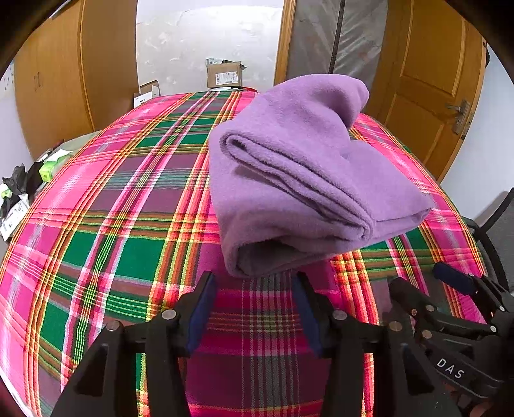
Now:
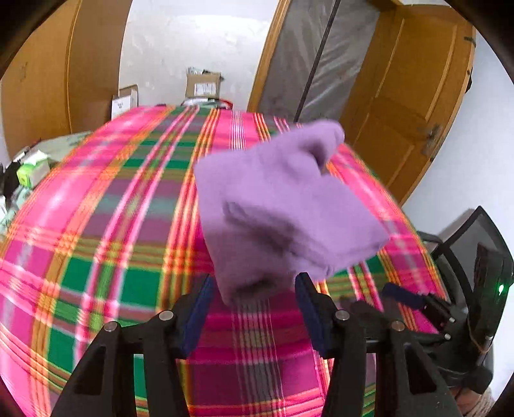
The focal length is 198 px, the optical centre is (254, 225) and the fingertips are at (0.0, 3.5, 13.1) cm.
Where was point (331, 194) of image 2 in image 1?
[362, 156]
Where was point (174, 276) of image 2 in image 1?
[179, 243]
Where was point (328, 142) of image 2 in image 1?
[350, 94]
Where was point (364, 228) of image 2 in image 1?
[402, 195]
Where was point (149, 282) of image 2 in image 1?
[151, 250]
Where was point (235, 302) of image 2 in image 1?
[246, 274]
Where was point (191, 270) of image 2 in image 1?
[198, 237]
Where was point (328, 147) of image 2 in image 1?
[351, 99]
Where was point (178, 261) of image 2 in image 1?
[185, 227]
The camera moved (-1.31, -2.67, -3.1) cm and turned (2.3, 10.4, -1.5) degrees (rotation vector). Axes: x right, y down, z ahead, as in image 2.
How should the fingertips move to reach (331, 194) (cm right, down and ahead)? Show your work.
Same point in image 1: (362, 156)
Lens distortion: too large to triangulate
Estimated depth ≈ 25.8 cm
Right of the camera ≈ 10.6 cm
Down from the camera ≈ -4.2 cm
Offset = (right, down, depth) - fingertips = (10.6, -4.2, 25.8) - (0.0, 3.5, 13.1) = (10.6, -7.7, 12.7) cm
Is that point where the fingertips would close? no
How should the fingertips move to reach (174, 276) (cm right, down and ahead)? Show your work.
Same point in image 1: (179, 243)
Lens distortion: small
Without the rotation = (179, 243) rotated by (-2.3, -10.4, 1.5) degrees = (133, 250)
Shift in x = 133 - 174 = -41 px
Pixels from centre = 133 - 254 = -121 px
Depth = (focal length × move right - pixels from centre × move ahead) / shift = (198 × (-1.31) - (-121) × (-3.1)) / (-41) = (-259.38 - 375.1) / (-41) = -634.48 / (-41) = 15.5 cm
Right of the camera ≈ -6.9 cm
Down from the camera ≈ 4.4 cm
Offset = (right, down, depth) - fingertips = (-6.9, 4.4, 15.5) - (0.0, 3.5, 13.1) = (-6.9, 0.9, 2.4) cm
Is that point where the fingertips would close? no
